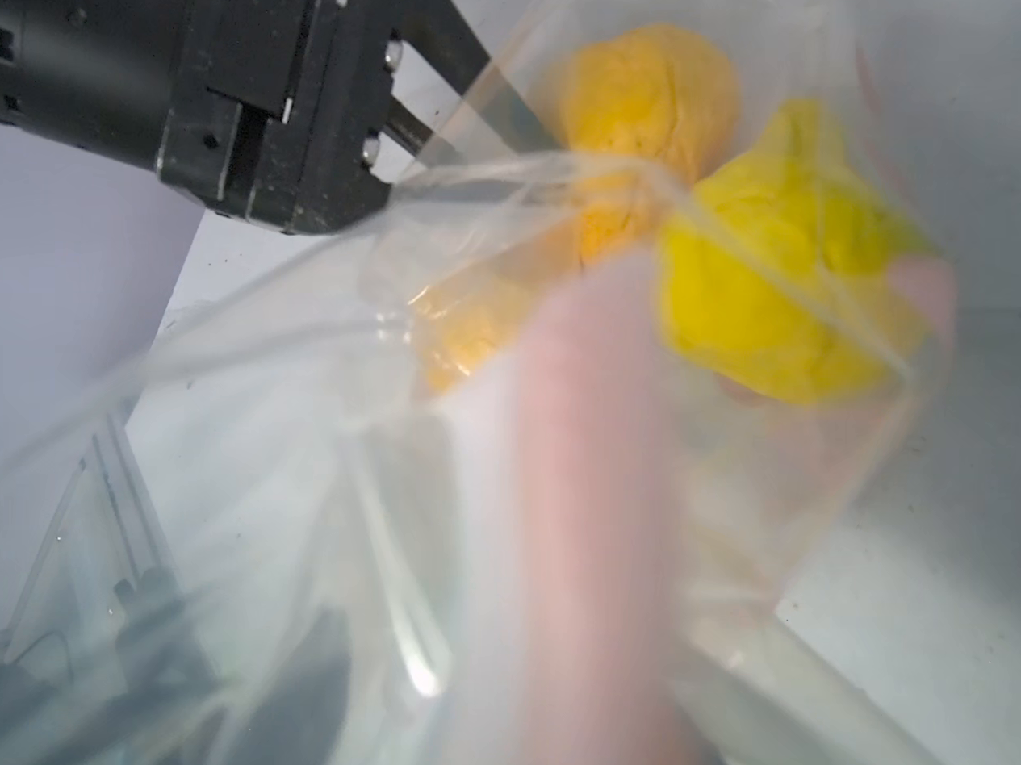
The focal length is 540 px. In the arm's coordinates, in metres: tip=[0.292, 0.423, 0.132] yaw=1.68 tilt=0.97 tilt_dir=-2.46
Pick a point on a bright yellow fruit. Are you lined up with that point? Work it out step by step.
Bright yellow fruit: at (642, 94)
Spot straight below the gripper: (672, 579)
Offset right in the picture: about 0.024 m, ignoring height (the point only appears left of the landing spot because of the viewpoint)
Offset up in the picture: about 0.128 m
Picture right, in the arm's axes = (cos(yaw), sin(yaw)) = (cos(1.68), sin(1.68)) = (-0.109, 0.994)
Picture up, in the arm's axes = (-sin(yaw), cos(yaw)) = (-0.994, -0.109)
Move = offset right * picture right + offset up * picture up = 0.024 * (-0.109, 0.994) + 0.128 * (-0.994, -0.109) = (-0.130, 0.010) m
Goal = tip + move = (0.292, 0.423) + (-0.130, 0.010) = (0.162, 0.433) m
Length of the move = sqrt((-0.130)^2 + 0.010^2) = 0.130 m
Lined up (within 0.02 m)? 0.130 >= 0.02, so no
